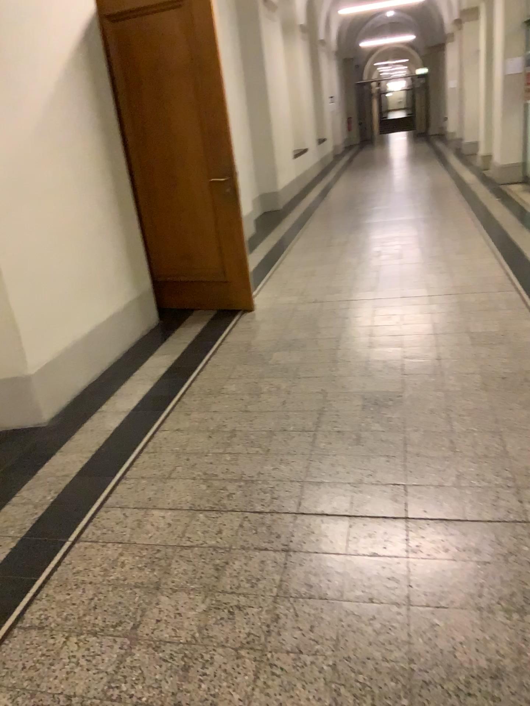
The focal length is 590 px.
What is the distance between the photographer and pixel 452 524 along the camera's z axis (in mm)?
2037

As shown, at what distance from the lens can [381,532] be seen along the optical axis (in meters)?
2.04

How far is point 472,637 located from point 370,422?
4.09 ft

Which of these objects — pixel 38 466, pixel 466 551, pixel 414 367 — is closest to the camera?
pixel 466 551

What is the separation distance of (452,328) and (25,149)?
2709 millimetres

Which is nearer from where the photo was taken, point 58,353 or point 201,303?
point 58,353

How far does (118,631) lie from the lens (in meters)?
1.77

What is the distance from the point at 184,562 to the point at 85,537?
1.45ft

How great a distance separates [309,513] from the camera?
2193mm

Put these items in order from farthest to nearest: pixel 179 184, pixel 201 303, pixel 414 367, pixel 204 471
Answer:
pixel 201 303 → pixel 179 184 → pixel 414 367 → pixel 204 471

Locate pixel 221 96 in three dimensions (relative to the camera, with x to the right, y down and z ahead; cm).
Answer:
(-30, -176, 415)

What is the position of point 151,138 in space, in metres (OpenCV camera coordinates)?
(-0.84, -1.56, 4.39)

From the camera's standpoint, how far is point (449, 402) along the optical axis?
2846 mm

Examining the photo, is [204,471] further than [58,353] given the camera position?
No

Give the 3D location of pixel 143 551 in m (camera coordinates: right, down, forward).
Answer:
(-0.43, 0.74, 2.09)

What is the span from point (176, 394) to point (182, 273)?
1674 millimetres

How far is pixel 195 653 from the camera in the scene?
5.44 ft

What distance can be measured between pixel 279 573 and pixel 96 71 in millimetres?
3469

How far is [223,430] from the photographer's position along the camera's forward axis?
2857 mm

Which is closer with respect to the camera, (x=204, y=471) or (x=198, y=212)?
(x=204, y=471)

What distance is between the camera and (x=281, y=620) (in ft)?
5.67

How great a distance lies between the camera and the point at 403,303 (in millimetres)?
4289

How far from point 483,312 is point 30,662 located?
332 centimetres
